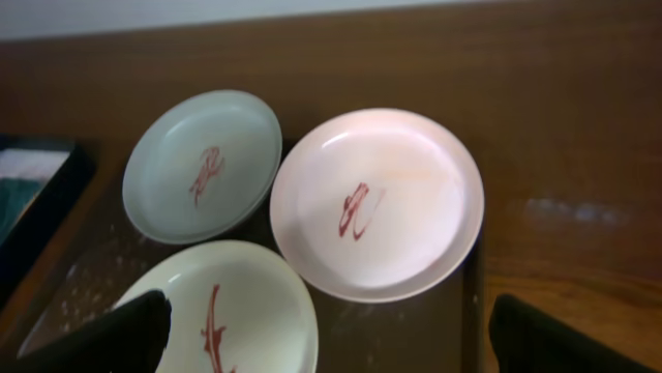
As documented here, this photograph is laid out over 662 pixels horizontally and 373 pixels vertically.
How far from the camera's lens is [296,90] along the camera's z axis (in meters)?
0.458

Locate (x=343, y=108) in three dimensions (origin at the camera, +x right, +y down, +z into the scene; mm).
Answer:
(20, -96, 420)

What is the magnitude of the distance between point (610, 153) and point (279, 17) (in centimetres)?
51.3

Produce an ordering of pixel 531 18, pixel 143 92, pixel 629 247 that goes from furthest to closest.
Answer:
pixel 143 92 → pixel 531 18 → pixel 629 247

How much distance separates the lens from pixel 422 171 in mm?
319

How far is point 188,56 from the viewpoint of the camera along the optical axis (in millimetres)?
565

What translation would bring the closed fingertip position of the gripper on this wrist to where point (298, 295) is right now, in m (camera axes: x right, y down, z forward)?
(-0.024, 0.057, 0.185)

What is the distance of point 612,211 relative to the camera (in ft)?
0.928

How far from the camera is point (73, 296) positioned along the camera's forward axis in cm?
33.2

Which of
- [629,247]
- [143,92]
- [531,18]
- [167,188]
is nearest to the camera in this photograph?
[629,247]

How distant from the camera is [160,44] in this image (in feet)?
2.005

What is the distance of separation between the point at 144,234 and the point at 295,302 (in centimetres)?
19.3

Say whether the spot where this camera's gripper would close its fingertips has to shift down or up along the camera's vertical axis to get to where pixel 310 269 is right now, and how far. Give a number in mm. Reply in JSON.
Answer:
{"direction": "down", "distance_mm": 38}

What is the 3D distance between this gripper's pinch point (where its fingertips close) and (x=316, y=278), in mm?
196

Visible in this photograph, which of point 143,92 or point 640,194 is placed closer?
point 640,194

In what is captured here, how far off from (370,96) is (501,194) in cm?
19.6

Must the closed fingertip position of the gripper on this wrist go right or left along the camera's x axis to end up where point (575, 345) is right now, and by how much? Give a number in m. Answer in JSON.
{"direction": "right", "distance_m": 0.048}

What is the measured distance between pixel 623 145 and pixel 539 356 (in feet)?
1.139

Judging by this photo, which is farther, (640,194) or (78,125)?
(78,125)

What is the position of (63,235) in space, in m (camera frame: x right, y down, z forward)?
(-0.304, 0.058, 0.382)

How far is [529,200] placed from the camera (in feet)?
0.996

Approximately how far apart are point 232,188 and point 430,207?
20.4 centimetres

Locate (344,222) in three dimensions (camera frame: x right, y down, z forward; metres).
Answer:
(0.016, 0.034, 0.313)

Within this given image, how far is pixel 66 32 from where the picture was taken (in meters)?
0.689

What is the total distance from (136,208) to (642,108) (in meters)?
0.537

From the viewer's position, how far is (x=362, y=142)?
13.62 inches

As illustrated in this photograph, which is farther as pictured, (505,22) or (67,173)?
(505,22)
